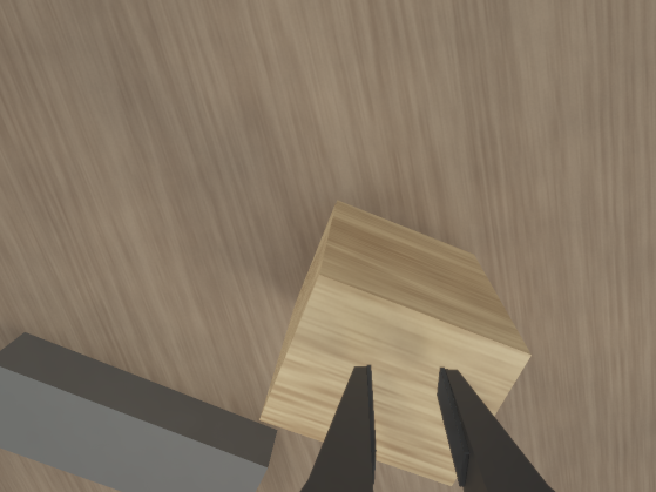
sensor-to-block at [397, 329] distance	0.145 m
range to the spot at pixel [351, 344]	0.148 m
the spot at pixel [540, 425] observed depth	0.252 m
range to the spot at pixel [286, 445]	0.268 m
camera depth of the spot at pixel [200, 214]	0.227 m
camera proximity the spot at pixel [75, 214] vs the spot at pixel [505, 389]	the spot at pixel [505, 389]
real distance the block at [397, 329] to the spot at pixel [505, 389]	0.039 m
